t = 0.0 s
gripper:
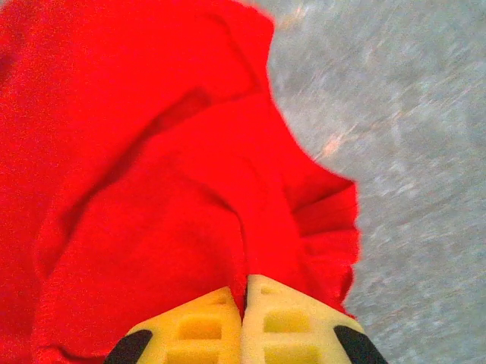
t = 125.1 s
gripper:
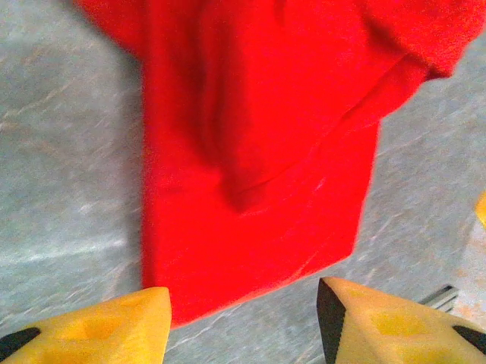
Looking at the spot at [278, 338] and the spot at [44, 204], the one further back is the spot at [278, 338].
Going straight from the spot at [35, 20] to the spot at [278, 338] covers 0.289 meters.
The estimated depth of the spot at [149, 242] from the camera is 0.153 meters.
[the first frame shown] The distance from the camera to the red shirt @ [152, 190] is 0.190 meters.
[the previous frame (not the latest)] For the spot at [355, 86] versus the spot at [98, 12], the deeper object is the spot at [355, 86].
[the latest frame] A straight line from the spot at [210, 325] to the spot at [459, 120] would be 0.365 meters long.
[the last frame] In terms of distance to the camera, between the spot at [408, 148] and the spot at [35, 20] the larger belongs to the spot at [408, 148].
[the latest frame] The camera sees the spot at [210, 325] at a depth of 0.220 meters.
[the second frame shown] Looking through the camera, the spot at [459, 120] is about 0.357 meters away.
